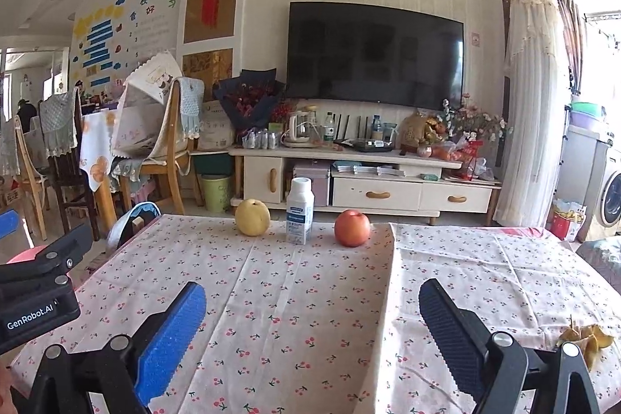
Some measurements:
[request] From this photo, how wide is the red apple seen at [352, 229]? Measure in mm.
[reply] Just about 76 mm.
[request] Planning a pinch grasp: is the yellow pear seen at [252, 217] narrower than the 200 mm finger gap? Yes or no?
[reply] Yes.
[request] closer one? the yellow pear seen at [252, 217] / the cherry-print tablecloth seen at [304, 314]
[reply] The cherry-print tablecloth, I think.
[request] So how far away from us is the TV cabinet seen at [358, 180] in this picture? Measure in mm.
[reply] Approximately 1604 mm.
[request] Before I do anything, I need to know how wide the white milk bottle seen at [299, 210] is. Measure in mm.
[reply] Around 54 mm across.
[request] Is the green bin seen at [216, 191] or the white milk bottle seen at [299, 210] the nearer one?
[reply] The white milk bottle is closest.
